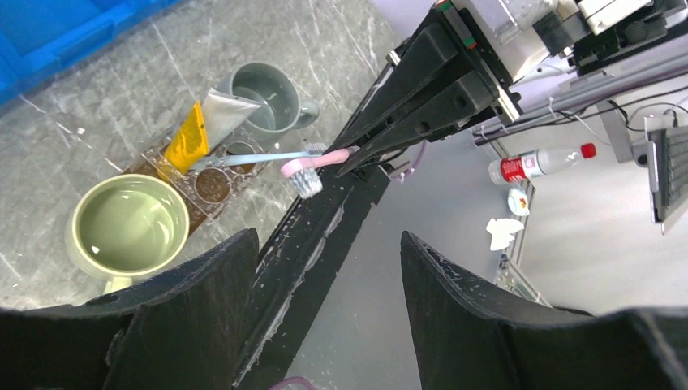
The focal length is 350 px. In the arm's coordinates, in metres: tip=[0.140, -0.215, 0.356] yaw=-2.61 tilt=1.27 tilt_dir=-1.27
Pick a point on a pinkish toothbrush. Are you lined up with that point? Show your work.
Pinkish toothbrush: at (297, 170)
Going straight down, the gripper lands at: (169, 280)
Gap right in the picture ~ -0.017 m (measured in the arm's xy plane; from this camera angle, the point appears right of the landing spot)
Gap up in the picture ~ 0.027 m
Picture right, in the arm's axes = (cos(yaw), sin(yaw)) = (cos(-2.61), sin(-2.61)) = (-0.862, -0.507)
Picture up, in the arm's axes = (-sin(yaw), cos(yaw)) = (0.507, -0.862)
Move = gap right * picture right + gap up * picture up = -0.017 * (-0.862, -0.507) + 0.027 * (0.507, -0.862) = (0.028, -0.015) m
Goal = tip + move = (0.140, -0.215) + (0.028, -0.015) = (0.168, -0.230) m
Distance to move = sqrt(0.028**2 + (-0.015)**2) = 0.032 m
Lined up (within 0.02 m)? 0.032 >= 0.02, so no
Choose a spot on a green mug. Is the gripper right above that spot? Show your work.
Green mug: at (127, 223)
Going straight down, the gripper lands at: (169, 280)
Gap right in the picture ~ -0.056 m
Gap up in the picture ~ 0.055 m
Picture right, in the arm's axes = (cos(yaw), sin(yaw)) = (cos(-2.61), sin(-2.61)) = (-0.862, -0.507)
Picture up, in the arm's axes = (-sin(yaw), cos(yaw)) = (0.507, -0.862)
Move = gap right * picture right + gap up * picture up = -0.056 * (-0.862, -0.507) + 0.055 * (0.507, -0.862) = (0.076, -0.019) m
Goal = tip + move = (0.140, -0.215) + (0.076, -0.019) = (0.216, -0.234) m
Distance to move = sqrt(0.076**2 + (-0.019)**2) = 0.078 m
Lined up (within 0.02 m)? 0.078 >= 0.02, so no
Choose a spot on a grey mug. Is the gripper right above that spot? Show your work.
Grey mug: at (259, 83)
Going straight down, the gripper lands at: (169, 280)
Gap right in the picture ~ 0.059 m
Gap up in the picture ~ 0.252 m
Picture right, in the arm's axes = (cos(yaw), sin(yaw)) = (cos(-2.61), sin(-2.61)) = (-0.862, -0.507)
Picture up, in the arm's axes = (-sin(yaw), cos(yaw)) = (0.507, -0.862)
Move = gap right * picture right + gap up * picture up = 0.059 * (-0.862, -0.507) + 0.252 * (0.507, -0.862) = (0.077, -0.247) m
Goal = tip + move = (0.140, -0.215) + (0.077, -0.247) = (0.217, -0.462) m
Distance to move = sqrt(0.077**2 + (-0.247)**2) = 0.259 m
Lined up (within 0.02 m)? 0.259 >= 0.02, so no
